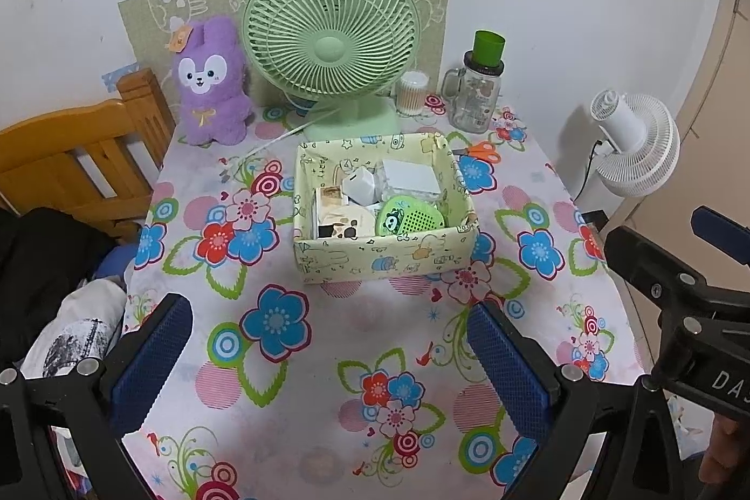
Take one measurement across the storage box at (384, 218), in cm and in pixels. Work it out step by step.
Physical span ~ 17.9 cm
Edge pixels: (377, 136), (389, 277)
Span in pixels = sqrt((389 - 377)**2 + (277 - 136)**2) = 142 px
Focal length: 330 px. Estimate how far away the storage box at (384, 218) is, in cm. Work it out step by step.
Distance from the camera = focal length * physical span / span in pixels = 330 * 17.9 / 142 = 41.6 cm
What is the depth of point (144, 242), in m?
0.453
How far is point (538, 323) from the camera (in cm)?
33.8
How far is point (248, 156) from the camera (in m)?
0.556
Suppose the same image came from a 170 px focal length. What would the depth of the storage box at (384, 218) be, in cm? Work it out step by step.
Distance from the camera = focal length * physical span / span in pixels = 170 * 17.9 / 142 = 21.4 cm
